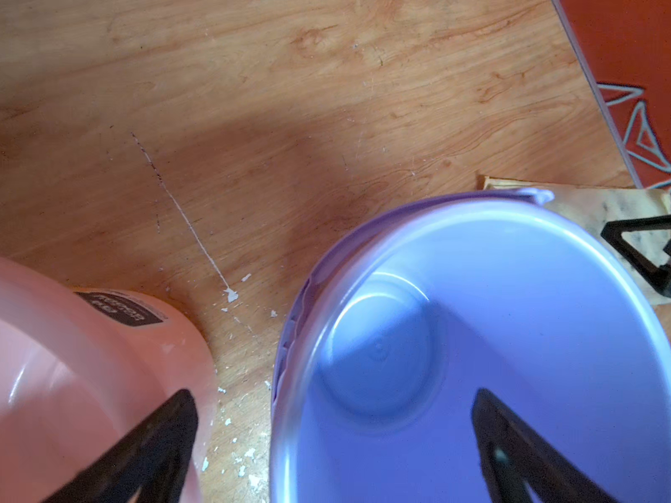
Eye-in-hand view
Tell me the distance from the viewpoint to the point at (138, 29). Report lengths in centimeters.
27.3

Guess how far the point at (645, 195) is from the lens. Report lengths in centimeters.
40.3

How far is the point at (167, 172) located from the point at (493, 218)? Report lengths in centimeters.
28.0

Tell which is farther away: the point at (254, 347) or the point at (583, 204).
point at (583, 204)

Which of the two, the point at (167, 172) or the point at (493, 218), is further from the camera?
point at (167, 172)

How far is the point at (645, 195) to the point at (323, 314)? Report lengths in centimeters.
54.0

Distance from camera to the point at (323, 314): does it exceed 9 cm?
yes

